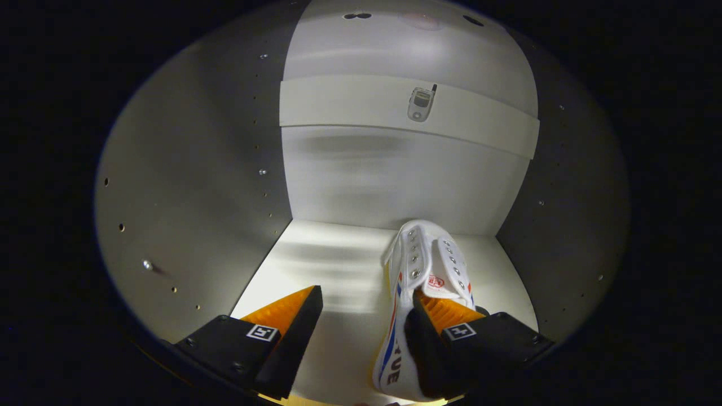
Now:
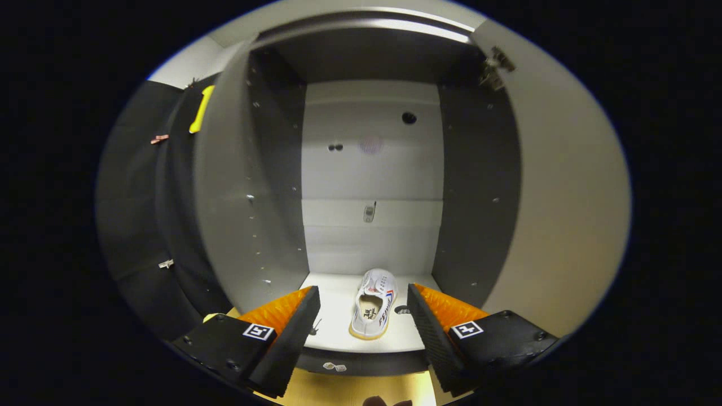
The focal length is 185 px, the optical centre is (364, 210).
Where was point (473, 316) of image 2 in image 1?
on the gripper
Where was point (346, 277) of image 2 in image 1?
[359, 233]
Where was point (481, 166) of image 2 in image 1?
out of view
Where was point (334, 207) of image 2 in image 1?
[347, 88]
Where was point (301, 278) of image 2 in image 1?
[274, 229]
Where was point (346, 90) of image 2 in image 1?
out of view
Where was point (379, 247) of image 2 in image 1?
[431, 176]
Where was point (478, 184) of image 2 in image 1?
out of view
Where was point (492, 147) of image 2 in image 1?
out of view
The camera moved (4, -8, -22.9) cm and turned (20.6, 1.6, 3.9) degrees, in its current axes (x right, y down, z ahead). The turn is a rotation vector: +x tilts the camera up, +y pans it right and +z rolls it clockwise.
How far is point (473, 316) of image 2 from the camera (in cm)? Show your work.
In image 1: it moves with the camera, so can't triangulate
Depth ≈ 7.8 cm
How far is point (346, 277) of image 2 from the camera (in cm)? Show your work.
In image 1: (359, 233)
Lens distortion: too large to triangulate
Depth ≈ 46.1 cm
